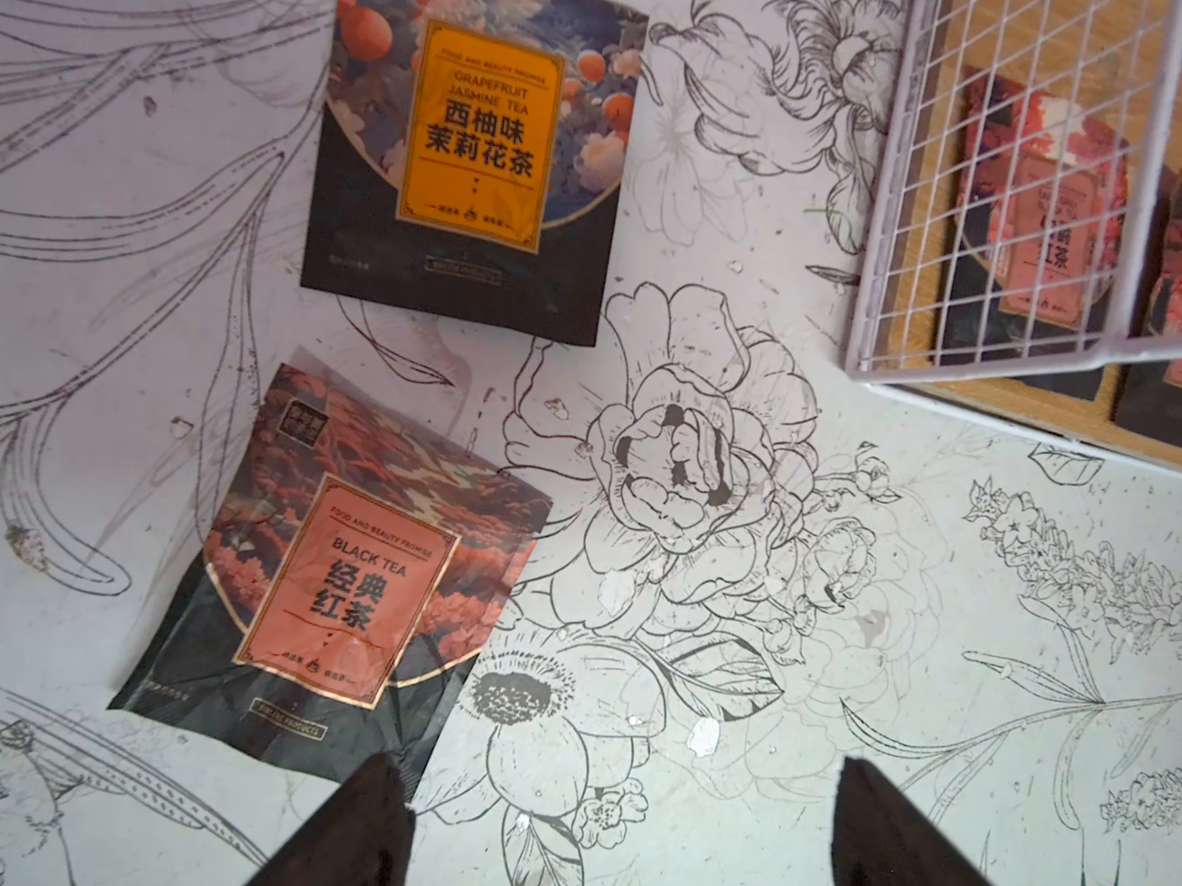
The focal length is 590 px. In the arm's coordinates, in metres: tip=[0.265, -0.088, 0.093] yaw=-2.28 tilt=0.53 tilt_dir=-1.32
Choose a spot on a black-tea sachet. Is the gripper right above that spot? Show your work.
Black-tea sachet: pixel (346, 569)
Spot straight below the gripper: (534, 624)
Error right in the picture ≈ -0.050 m
Error up in the picture ≈ 0.020 m
Picture right, in the arm's axes = (cos(yaw), sin(yaw)) = (cos(-2.28), sin(-2.28)) = (-0.651, -0.759)
Picture up, in the arm's axes = (-sin(yaw), cos(yaw)) = (0.759, -0.651)
Move = error right × picture right + error up × picture up = -0.050 × (-0.651, -0.759) + 0.020 × (0.759, -0.651) = (0.048, 0.025) m
Goal = tip + move = (0.265, -0.088) + (0.048, 0.025) = (0.313, -0.063) m
Distance to move = √(0.048² + 0.025²) = 0.054 m
Lined up (within 0.02 m)? 0.054 ≥ 0.02, so no
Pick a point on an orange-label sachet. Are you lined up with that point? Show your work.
Orange-label sachet: pixel (477, 139)
Spot straight below the gripper: (534, 624)
Error right in the picture ≈ -0.016 m
Error up in the picture ≈ 0.126 m
Picture right, in the arm's axes = (cos(yaw), sin(yaw)) = (cos(-2.28), sin(-2.28)) = (-0.651, -0.759)
Picture up, in the arm's axes = (-sin(yaw), cos(yaw)) = (0.759, -0.651)
Move = error right × picture right + error up × picture up = -0.016 × (-0.651, -0.759) + 0.126 × (0.759, -0.651) = (0.106, -0.070) m
Goal = tip + move = (0.265, -0.088) + (0.106, -0.070) = (0.371, -0.158) m
Distance to move = √(0.106² + (-0.070)²) = 0.127 m
Lined up (within 0.02 m)? 0.127 ≥ 0.02, so no
